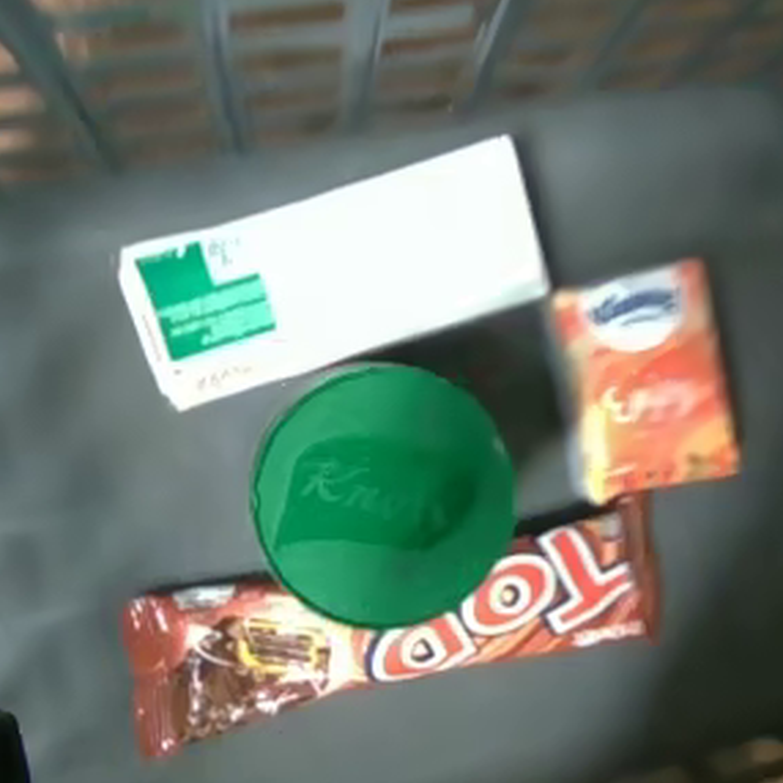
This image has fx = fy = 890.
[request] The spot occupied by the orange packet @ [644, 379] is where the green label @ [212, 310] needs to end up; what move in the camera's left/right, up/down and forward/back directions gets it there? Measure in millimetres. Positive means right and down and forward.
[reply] [133, 19, 21]
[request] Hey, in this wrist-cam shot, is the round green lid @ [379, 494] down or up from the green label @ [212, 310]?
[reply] down
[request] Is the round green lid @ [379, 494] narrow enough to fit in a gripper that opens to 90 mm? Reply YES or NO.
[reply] YES.
